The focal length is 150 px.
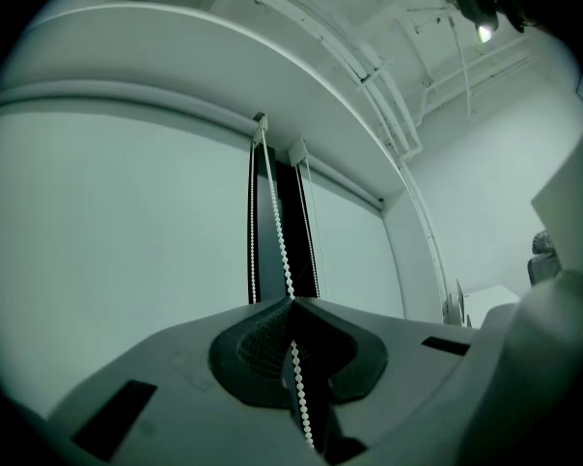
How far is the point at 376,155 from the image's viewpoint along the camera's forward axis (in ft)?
1.598

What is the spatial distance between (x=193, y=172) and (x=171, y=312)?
9.04 inches

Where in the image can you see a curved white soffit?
[172,59]

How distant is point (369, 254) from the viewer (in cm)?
54.7

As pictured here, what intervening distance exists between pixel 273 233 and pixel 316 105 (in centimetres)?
35.5

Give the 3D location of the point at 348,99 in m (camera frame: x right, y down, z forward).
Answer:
(0.556, -1.264, 1.033)

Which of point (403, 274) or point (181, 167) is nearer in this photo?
point (181, 167)

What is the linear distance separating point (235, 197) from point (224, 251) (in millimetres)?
106

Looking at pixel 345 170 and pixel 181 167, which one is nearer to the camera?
pixel 181 167

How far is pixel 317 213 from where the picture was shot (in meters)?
0.407

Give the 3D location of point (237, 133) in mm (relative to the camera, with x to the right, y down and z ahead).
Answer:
(-135, -250, 310)

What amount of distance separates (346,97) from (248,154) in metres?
1.430

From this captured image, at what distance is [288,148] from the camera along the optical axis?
43.3cm

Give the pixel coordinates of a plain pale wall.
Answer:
[499, 193]

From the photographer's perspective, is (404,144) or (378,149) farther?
(404,144)

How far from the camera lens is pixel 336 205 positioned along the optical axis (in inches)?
19.53

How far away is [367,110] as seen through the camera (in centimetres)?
112.5

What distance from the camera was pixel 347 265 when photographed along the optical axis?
42.4cm

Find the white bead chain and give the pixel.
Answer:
[280, 233]

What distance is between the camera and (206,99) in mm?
231
